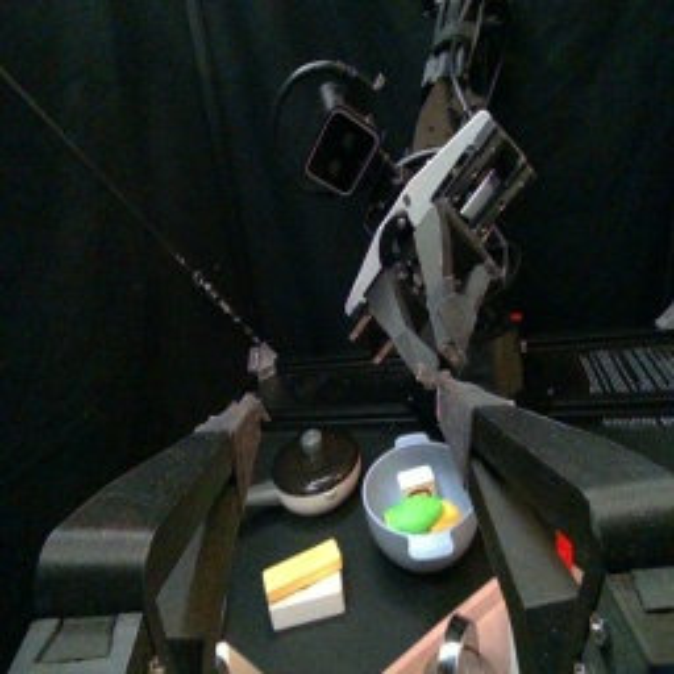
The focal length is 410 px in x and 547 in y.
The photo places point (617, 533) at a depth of 7.2 centimetres.
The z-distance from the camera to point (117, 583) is 6.9 centimetres.
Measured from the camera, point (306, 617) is 44.6 centimetres away.
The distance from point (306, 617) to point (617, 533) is 43.3 centimetres.
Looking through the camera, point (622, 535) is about 7.2 centimetres away.
